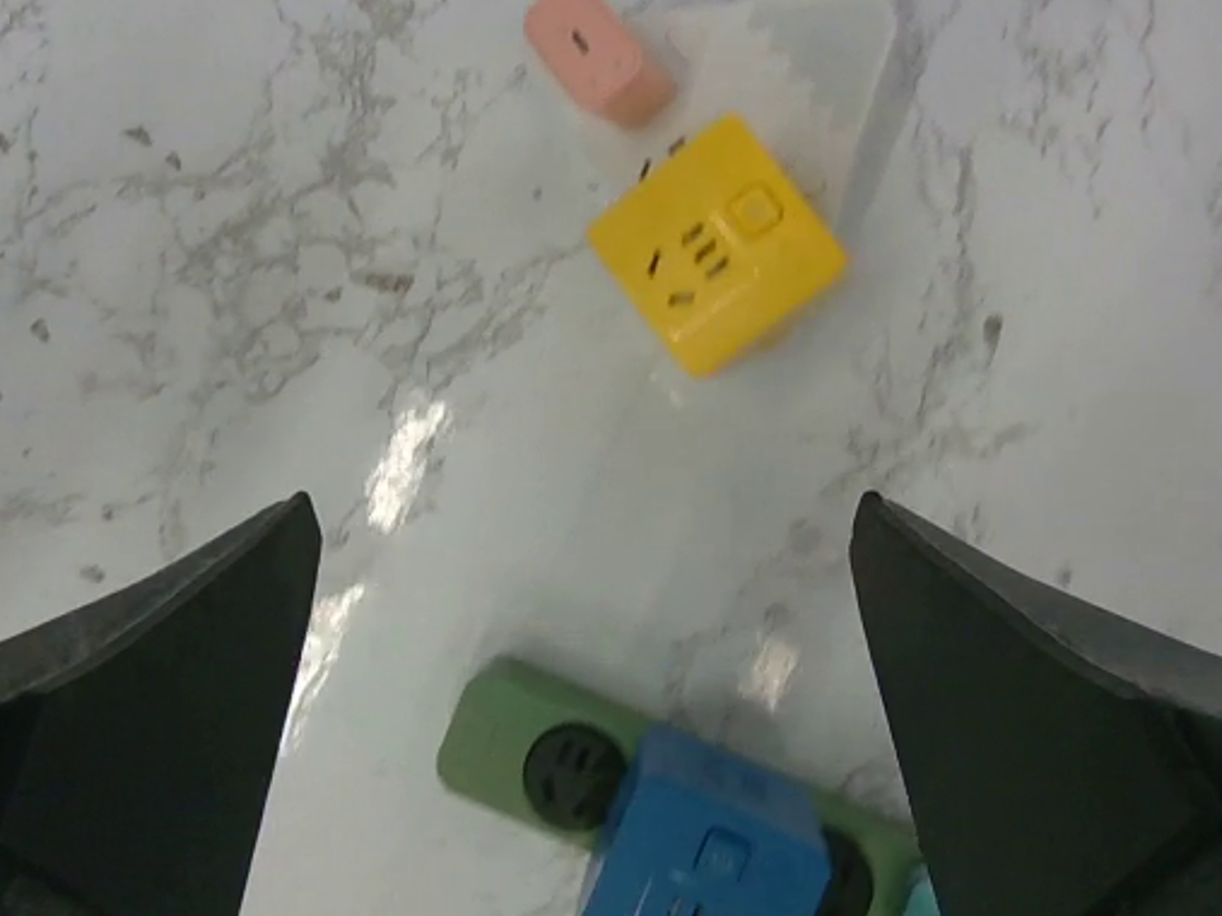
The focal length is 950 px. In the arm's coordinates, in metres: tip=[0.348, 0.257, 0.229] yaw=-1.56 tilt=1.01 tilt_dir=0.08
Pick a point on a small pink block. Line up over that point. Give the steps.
Small pink block: at (613, 78)
Spot straight below the gripper: (651, 523)
Gap right in the image ≈ -0.006 m
Gap up in the image ≈ 0.142 m
Image right, in the arm's axes = (cos(yaw), sin(yaw)) = (cos(-1.56), sin(-1.56)) = (0.011, -1.000)
Image up, in the arm's axes = (-sin(yaw), cos(yaw)) = (1.000, 0.011)
Move = gap right · image right + gap up · image up = -0.006 · (0.011, -1.000) + 0.142 · (1.000, 0.011) = (0.142, 0.008) m
New position = tip + move = (0.348, 0.257) + (0.142, 0.008) = (0.490, 0.265) m
Length of the move = √(0.142² + 0.008²) = 0.142 m
Lined up to begin with (within 0.02 m)? 0.142 ≥ 0.02, so no
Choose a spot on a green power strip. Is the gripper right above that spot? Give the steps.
Green power strip: at (512, 702)
Spot straight below the gripper: (651, 523)
Gap right in the image ≈ -0.049 m
Gap up in the image ≈ -0.062 m
Image right, in the arm's axes = (cos(yaw), sin(yaw)) = (cos(-1.56), sin(-1.56)) = (0.011, -1.000)
Image up, in the arm's axes = (-sin(yaw), cos(yaw)) = (1.000, 0.011)
Move = gap right · image right + gap up · image up = -0.049 · (0.011, -1.000) + (-0.062) · (1.000, 0.011) = (-0.063, 0.048) m
New position = tip + move = (0.348, 0.257) + (-0.063, 0.048) = (0.285, 0.305) m
Length of the move = √((-0.063)² + 0.048²) = 0.079 m
Lined up (within 0.02 m)? 0.079 ≥ 0.02, so no
